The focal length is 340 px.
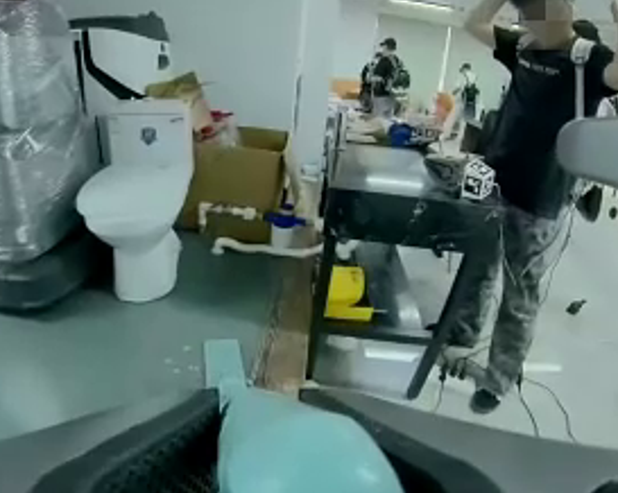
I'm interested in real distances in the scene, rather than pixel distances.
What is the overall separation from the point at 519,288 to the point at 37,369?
210.9 cm

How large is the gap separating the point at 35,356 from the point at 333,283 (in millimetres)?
1338

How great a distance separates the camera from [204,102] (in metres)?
2.06

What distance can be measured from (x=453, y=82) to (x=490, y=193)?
749.1 centimetres

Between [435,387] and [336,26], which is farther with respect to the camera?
[336,26]

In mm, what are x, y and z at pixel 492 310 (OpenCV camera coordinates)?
(1356, 479, 2440)

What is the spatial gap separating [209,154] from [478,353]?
2.03 meters

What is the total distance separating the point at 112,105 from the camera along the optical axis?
5.170 feet

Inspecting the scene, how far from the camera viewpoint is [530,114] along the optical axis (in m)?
1.29

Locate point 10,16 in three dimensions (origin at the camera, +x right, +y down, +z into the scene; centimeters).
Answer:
(-106.0, -84.3, 80.7)

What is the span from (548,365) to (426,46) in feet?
23.43

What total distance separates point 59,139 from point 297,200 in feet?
4.41

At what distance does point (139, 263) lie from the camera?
56.08 inches

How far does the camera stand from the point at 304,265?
1.98 m

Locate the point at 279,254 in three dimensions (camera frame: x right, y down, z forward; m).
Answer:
(-0.174, 0.048, 2.052)

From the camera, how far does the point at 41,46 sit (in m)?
0.99

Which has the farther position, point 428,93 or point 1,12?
point 428,93

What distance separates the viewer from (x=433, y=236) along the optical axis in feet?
3.91

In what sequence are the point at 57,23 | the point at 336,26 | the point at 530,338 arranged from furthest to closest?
the point at 336,26
the point at 530,338
the point at 57,23

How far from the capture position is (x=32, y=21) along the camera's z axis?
3.002 feet

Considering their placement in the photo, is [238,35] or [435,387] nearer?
[435,387]

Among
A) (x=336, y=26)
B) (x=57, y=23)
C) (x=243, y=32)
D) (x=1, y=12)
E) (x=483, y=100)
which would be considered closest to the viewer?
(x=1, y=12)

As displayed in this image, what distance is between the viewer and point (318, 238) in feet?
6.77
